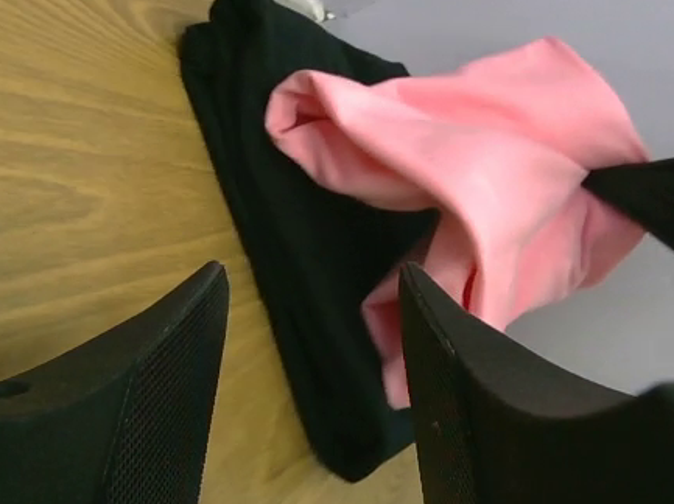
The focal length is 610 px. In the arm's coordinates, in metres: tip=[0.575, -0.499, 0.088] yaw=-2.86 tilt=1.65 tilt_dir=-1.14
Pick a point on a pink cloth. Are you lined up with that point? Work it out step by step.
Pink cloth: at (492, 143)
Going straight down, the gripper lands at: (105, 342)
Gap right in the image ≈ 0.098 m
Gap up in the image ≈ 0.145 m
Image right, in the arm's axes = (cos(yaw), sin(yaw)) = (cos(-2.86), sin(-2.86)) = (-0.961, -0.278)
Image up, in the arm's axes = (-sin(yaw), cos(yaw)) = (0.278, -0.961)
Move = gap right × image right + gap up × image up = 0.098 × (-0.961, -0.278) + 0.145 × (0.278, -0.961) = (-0.054, -0.167) m
Goal = tip + move = (0.575, -0.499) + (-0.054, -0.167) = (0.521, -0.666) m
Distance to move = √((-0.054)² + (-0.167)²) = 0.176 m
Lined up (within 0.02 m)? 0.176 ≥ 0.02, so no
